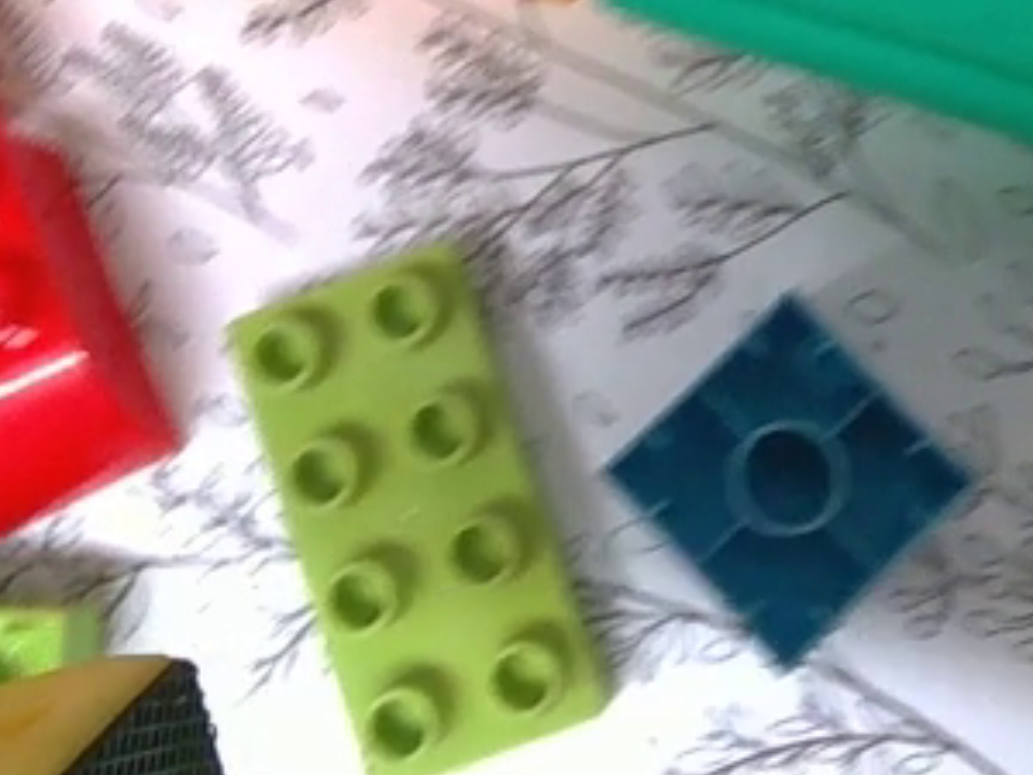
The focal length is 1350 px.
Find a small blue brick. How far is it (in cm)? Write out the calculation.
Position in the image: (790, 480)
Edges: (695, 383), (879, 574)
Size in the image = √((879 - 695)² + (574 - 383)²) = 265 px
Physical size ≈ 3.1 cm
Depth = focal length · physical size / size in the image = 1350 · 3.1 / 265 = 15.8 cm
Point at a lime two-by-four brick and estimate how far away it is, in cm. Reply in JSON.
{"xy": [418, 511], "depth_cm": 17.1}
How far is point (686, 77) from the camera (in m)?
0.189
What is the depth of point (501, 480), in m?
0.171
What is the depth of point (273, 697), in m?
0.177
